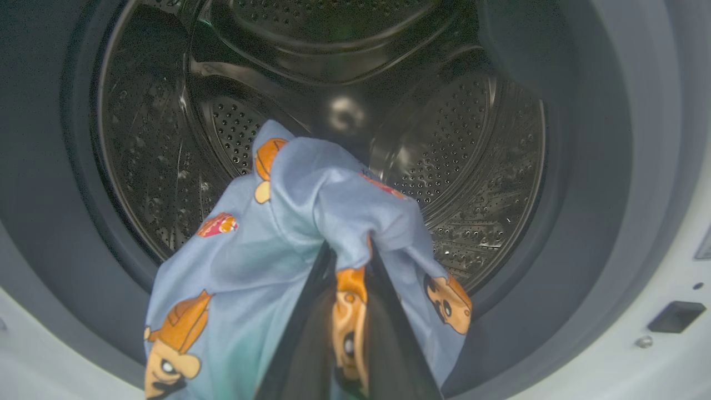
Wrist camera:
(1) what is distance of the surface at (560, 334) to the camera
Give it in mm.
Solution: About 121 mm.
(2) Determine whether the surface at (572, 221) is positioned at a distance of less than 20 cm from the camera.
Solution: Yes.
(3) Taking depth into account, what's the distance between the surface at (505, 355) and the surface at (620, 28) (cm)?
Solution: Approximately 15.4 cm.
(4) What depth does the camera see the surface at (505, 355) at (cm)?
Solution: That's 14.5 cm.
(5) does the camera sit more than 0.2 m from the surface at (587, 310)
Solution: No.
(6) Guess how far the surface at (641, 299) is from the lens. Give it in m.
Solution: About 0.110 m from the camera.
